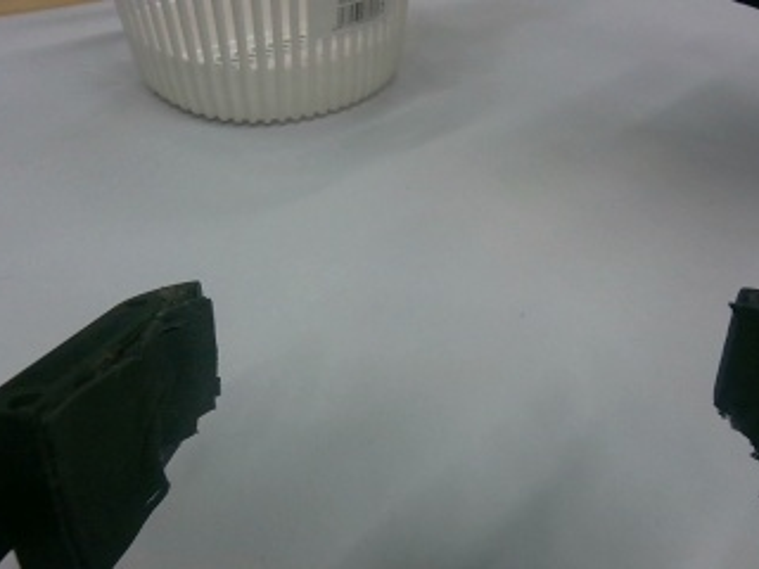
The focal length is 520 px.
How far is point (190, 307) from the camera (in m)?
0.078
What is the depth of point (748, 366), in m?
0.080
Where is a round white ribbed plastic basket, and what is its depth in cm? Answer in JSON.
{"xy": [245, 60], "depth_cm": 23.2}
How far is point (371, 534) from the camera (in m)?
0.137
